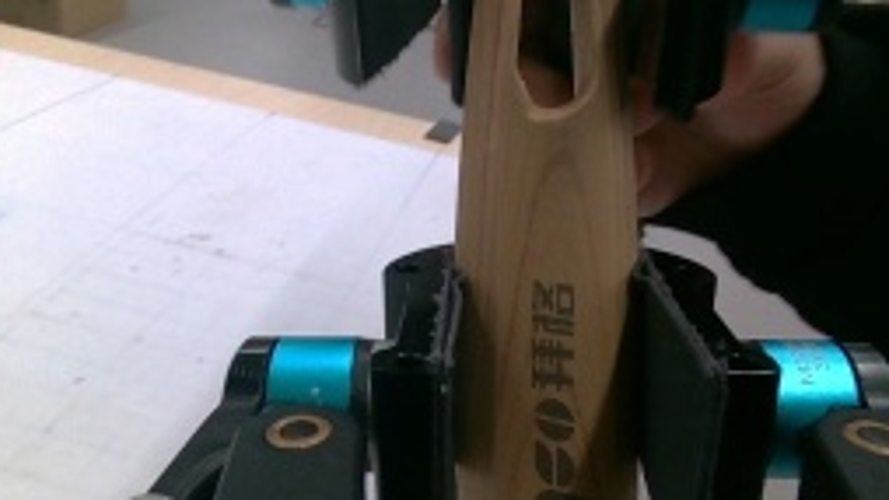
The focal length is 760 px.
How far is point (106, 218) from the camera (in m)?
0.400
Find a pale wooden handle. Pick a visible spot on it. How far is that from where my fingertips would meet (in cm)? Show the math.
Where the fingertips would meet: at (533, 325), depth ≈ 11.4 cm
Pale wooden handle: at (540, 365), depth ≈ 8.5 cm
Forward = object depth - fingertip depth = 8.5 - 11.4 = -2.9 cm
Right of the fingertips ≈ -0.2 cm
Down from the fingertips ≈ 0.3 cm
Straight-line distance = √(forward² + right² + down²) = √((-2.9)² + (-0.2)² + 0.3²) = 2.9 cm
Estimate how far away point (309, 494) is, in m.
0.061
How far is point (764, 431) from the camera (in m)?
0.073
